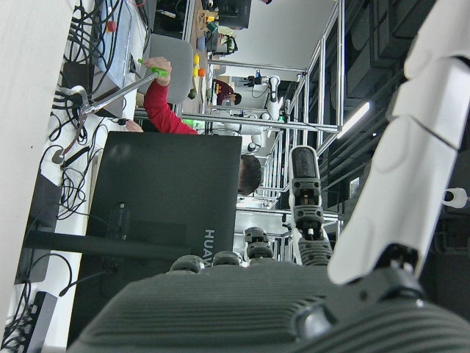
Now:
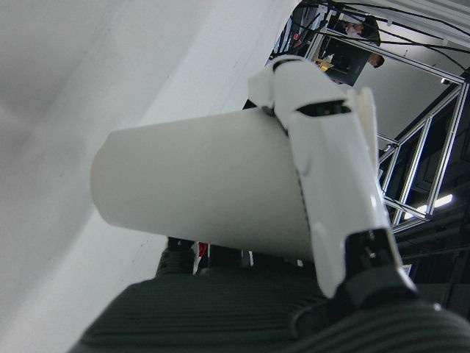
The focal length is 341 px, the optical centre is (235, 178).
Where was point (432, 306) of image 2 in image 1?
on the gripper
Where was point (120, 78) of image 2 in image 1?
out of view
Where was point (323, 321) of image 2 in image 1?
on the gripper
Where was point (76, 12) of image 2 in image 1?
out of view
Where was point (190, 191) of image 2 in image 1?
out of view
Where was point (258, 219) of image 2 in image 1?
out of view
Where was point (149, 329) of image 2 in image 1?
on the gripper
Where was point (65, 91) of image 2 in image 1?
out of view
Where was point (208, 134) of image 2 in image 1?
out of view
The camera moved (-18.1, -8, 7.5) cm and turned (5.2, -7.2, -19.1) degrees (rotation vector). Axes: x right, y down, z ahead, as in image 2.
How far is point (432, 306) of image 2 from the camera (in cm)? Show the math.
Same point in image 1: it moves with the camera, so can't triangulate
Estimated depth ≈ 6.2 cm
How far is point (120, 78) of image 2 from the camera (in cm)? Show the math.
Same point in image 1: out of view, so can't triangulate
Estimated depth ≈ 21.5 cm
